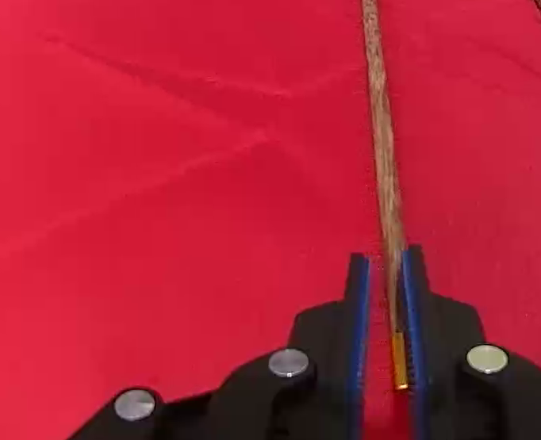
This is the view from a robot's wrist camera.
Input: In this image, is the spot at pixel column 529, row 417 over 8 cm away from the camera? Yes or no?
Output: No.
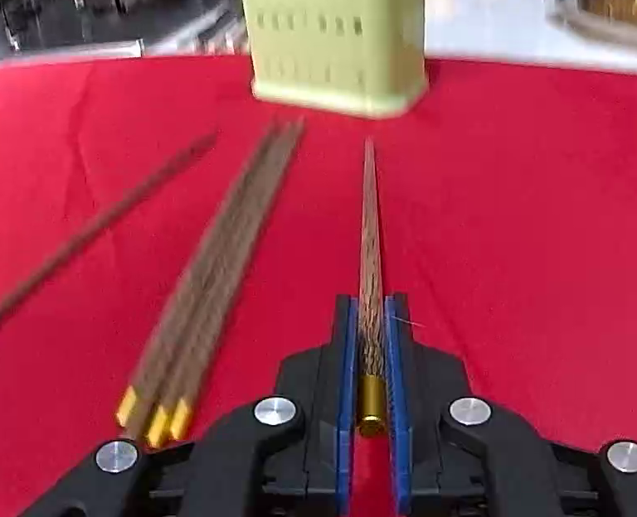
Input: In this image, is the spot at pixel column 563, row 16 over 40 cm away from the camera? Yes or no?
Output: Yes.
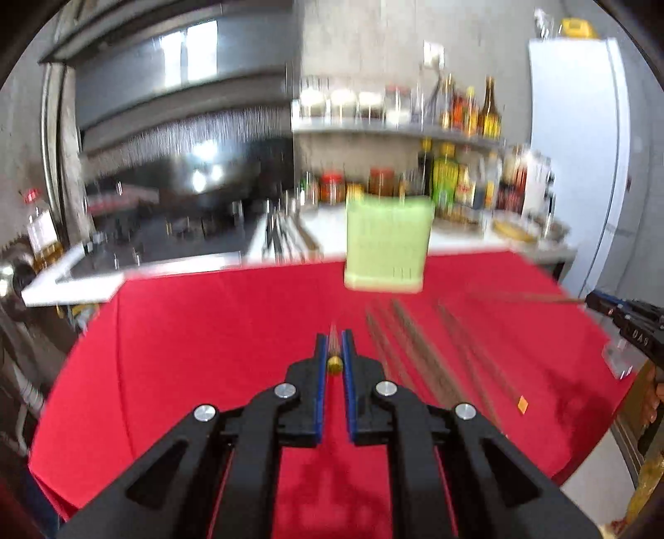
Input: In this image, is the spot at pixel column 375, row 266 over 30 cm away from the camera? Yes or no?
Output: Yes.
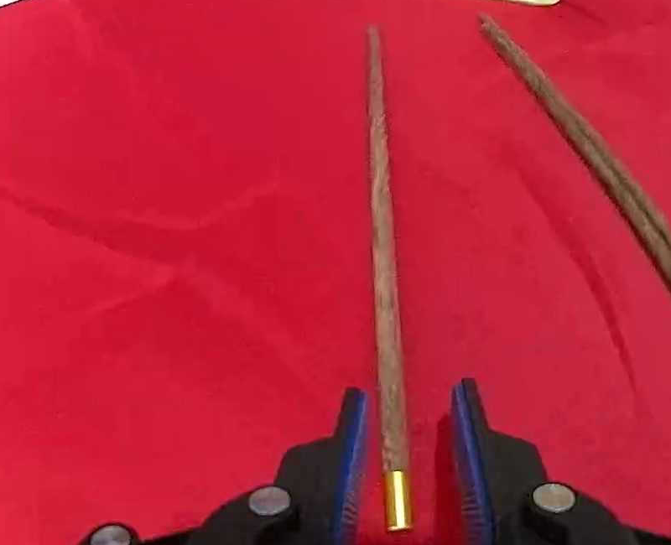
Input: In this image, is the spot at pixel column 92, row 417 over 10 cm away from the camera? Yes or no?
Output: Yes.
